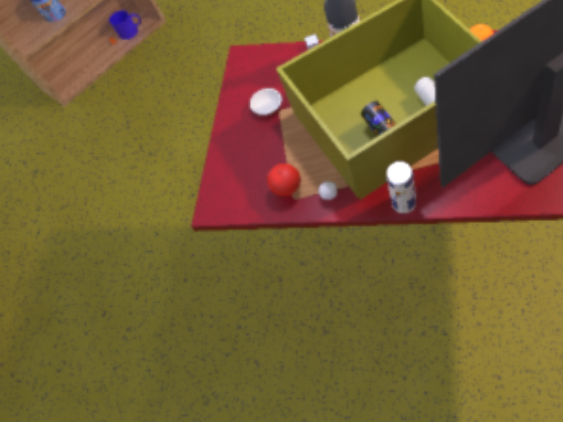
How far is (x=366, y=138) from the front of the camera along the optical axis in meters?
1.384

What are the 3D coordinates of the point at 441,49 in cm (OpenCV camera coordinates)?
(39.5, -39.7, 142.2)

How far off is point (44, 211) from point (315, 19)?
4.552 feet

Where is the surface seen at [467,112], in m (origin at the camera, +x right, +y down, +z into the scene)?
(0.321, -0.168, 0.996)

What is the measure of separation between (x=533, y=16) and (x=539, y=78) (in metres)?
0.201

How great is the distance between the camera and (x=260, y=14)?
2841 millimetres

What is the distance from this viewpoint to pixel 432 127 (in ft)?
4.073

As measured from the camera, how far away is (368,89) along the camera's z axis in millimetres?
1446

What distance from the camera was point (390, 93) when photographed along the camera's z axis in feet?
4.674

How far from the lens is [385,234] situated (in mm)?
2176

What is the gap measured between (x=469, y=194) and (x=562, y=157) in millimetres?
221

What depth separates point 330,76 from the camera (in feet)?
4.654

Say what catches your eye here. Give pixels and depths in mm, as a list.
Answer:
- monitor (543,66): 1032 mm
- can (402,187): 1176 mm

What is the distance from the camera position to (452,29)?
129.9 cm

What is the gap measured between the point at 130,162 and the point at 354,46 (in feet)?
4.810
